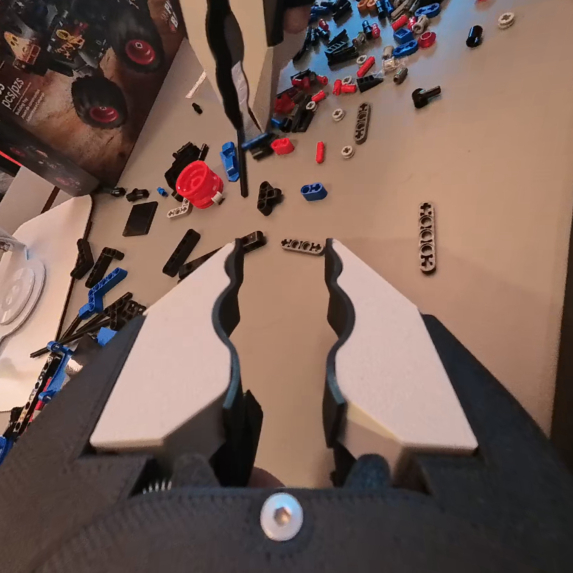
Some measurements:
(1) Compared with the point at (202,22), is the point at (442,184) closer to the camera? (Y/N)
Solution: Y
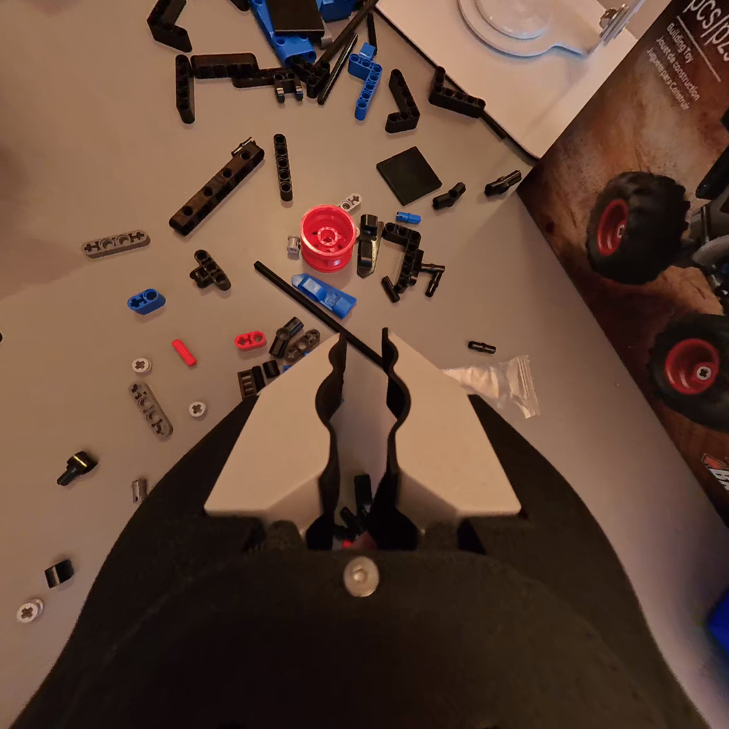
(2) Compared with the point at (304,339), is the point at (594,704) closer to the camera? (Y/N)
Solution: Y
